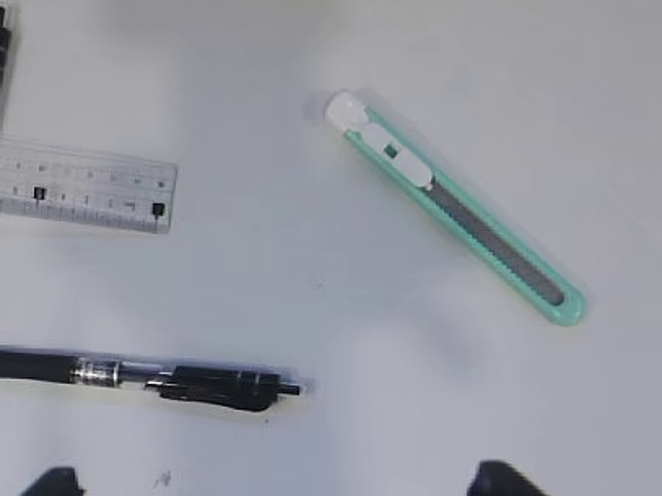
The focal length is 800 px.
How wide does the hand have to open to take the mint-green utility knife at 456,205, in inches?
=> Approx. 0.6in.
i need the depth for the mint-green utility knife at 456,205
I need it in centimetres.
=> Approx. 31.2cm.
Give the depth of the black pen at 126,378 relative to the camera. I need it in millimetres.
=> Approx. 326mm.
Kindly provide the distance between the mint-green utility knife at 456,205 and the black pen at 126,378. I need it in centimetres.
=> Approx. 14.9cm.
